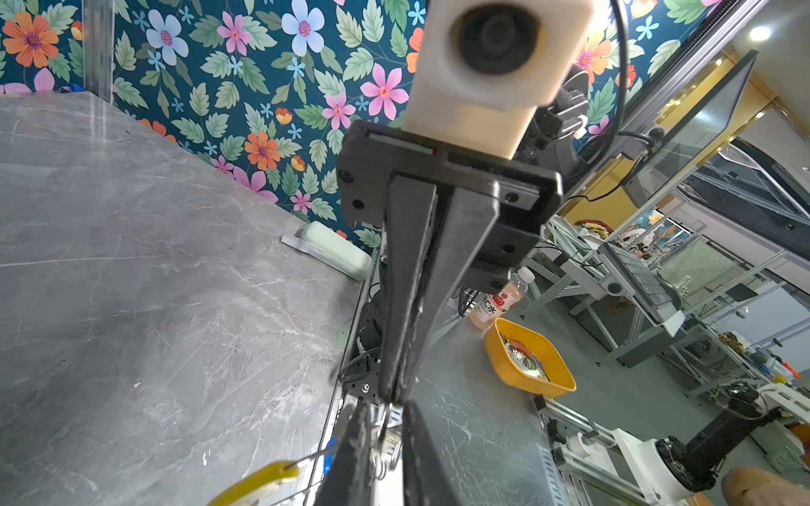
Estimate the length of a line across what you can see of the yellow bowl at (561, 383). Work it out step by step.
Physical size ≈ 26.2 cm
Opposite edges: (484, 342), (574, 381)
Size in the image = √((574 − 484)² + (381 − 342)²) = 98 px
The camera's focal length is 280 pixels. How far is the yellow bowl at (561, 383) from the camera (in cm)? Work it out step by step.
Distance = focal length × physical size ÷ size in the image = 280 × 26.2 ÷ 98 = 74.9 cm
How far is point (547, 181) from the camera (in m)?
0.129
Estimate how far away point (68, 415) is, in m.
0.282
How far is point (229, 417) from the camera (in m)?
0.354
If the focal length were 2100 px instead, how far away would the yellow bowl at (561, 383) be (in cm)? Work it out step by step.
Distance = focal length × physical size ÷ size in the image = 2100 × 26.2 ÷ 98 = 561.4 cm
